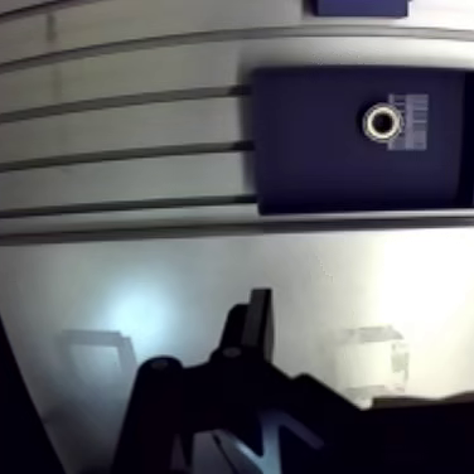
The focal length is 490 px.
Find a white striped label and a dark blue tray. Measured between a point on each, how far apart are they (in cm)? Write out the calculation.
White striped label: at (417, 124), depth ≈ 41.6 cm
Dark blue tray: at (304, 164), depth ≈ 42.8 cm
Offset across the image ≈ 10.7 cm
Depth offset = 42.8 - 41.6 = 1.2 cm
Distance = √(offset across the image² + depth offset²) = √(10.7² + 1.2²) = 10.8 cm
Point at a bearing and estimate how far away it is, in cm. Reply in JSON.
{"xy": [380, 121], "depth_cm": 41.1}
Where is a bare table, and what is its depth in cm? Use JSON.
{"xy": [127, 252], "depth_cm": 44.7}
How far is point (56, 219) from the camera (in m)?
0.445
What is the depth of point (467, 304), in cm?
48.8
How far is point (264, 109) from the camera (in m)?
0.399
